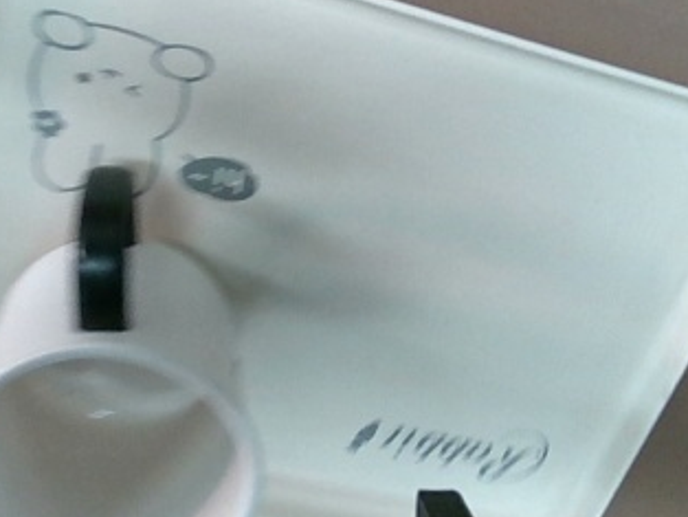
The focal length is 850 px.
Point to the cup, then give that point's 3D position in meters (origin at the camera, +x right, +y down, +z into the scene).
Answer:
[97,458], at (-0.091, 0.074, 0.310)

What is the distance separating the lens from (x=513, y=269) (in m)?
0.343

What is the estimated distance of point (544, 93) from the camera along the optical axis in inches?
12.30

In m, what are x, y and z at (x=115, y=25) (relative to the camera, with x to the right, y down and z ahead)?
(-0.075, -0.077, 0.270)

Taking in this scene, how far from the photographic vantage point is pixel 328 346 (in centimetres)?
34.2

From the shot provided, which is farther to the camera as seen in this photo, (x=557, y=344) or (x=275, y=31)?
(x=557, y=344)

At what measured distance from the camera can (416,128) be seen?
0.309 metres

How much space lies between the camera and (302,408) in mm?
353

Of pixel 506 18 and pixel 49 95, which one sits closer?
pixel 49 95

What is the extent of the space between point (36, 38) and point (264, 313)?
0.437 feet

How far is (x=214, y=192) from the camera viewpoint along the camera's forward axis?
30.4 centimetres

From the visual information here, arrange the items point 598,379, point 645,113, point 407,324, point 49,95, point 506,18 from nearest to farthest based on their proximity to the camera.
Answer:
point 49,95
point 506,18
point 645,113
point 407,324
point 598,379

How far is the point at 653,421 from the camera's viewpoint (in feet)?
1.268

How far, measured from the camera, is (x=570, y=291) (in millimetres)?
353

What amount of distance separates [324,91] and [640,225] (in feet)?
0.451

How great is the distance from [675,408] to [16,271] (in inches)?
11.06

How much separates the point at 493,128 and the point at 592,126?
37mm

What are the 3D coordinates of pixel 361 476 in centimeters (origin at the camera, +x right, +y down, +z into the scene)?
(0.6, 9.2, 37.4)
